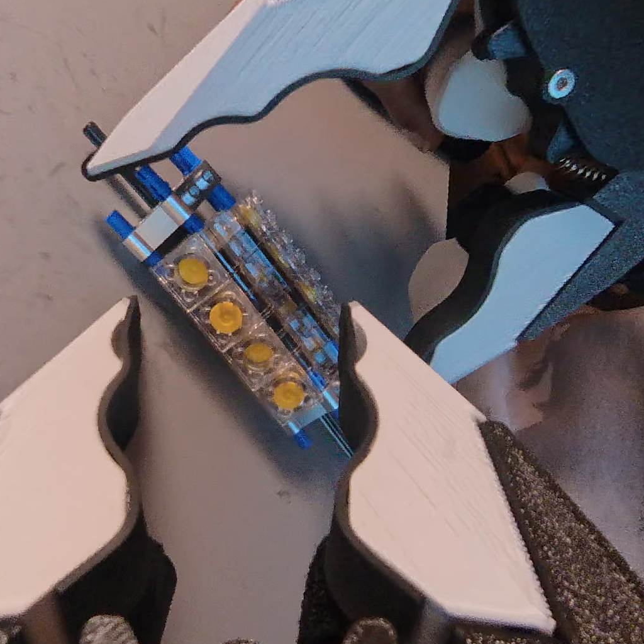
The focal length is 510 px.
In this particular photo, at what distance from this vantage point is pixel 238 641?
144mm

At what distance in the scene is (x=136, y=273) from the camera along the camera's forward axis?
154 millimetres

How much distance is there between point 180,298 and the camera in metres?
0.148

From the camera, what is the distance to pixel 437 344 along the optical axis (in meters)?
0.164

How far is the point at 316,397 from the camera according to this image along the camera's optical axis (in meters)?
0.169

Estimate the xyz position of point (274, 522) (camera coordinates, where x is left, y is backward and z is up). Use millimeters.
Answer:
(18, -168, -70)

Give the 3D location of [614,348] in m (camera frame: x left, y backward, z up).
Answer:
(-0.125, -0.246, -0.014)

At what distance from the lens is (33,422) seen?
0.083m

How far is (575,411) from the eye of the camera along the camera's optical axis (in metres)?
0.231

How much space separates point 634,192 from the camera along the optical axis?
152mm

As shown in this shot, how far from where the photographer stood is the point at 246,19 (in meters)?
0.121
